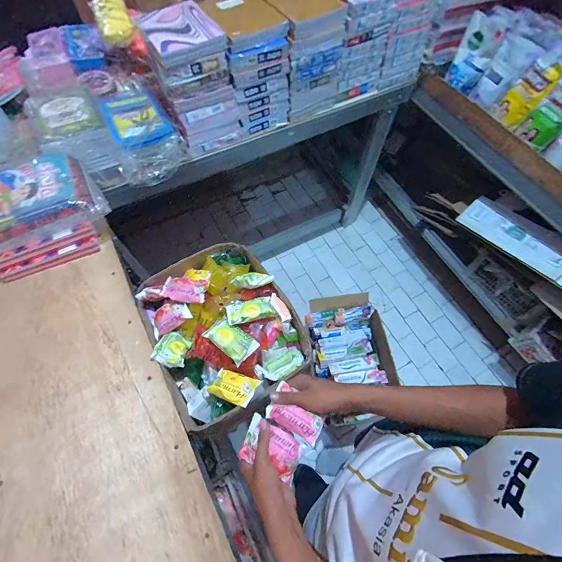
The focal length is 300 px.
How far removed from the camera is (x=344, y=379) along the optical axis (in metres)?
1.055

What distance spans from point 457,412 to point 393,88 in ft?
3.503

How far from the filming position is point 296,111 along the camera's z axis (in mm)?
931

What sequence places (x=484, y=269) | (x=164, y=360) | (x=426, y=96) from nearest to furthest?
(x=164, y=360) → (x=426, y=96) → (x=484, y=269)

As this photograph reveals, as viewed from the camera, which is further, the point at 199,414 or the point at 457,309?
the point at 457,309

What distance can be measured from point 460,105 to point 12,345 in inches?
55.32

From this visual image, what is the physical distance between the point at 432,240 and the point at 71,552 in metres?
1.530

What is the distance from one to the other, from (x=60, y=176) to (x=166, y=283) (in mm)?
329

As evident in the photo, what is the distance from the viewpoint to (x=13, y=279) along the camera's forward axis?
68.9 cm

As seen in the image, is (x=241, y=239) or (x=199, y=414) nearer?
(x=199, y=414)

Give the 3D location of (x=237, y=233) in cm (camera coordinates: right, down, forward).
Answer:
(-25.7, -27.5, 178.0)

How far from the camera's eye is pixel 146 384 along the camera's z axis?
23.45 inches

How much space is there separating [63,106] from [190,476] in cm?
89.9

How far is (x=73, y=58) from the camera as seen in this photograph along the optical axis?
0.847 m

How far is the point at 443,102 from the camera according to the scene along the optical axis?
103.6 cm

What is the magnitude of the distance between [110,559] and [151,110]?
3.211 ft

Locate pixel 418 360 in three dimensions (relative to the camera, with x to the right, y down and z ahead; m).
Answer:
(0.632, 0.364, 1.397)

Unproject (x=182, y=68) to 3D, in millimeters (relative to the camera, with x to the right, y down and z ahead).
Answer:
(-228, -494, 708)

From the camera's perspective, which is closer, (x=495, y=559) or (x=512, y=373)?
(x=495, y=559)

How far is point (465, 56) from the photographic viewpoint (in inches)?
38.20

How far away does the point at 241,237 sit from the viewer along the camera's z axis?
1.794 m

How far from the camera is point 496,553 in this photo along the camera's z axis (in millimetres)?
207

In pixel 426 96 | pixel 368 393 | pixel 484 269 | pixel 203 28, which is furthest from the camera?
pixel 484 269
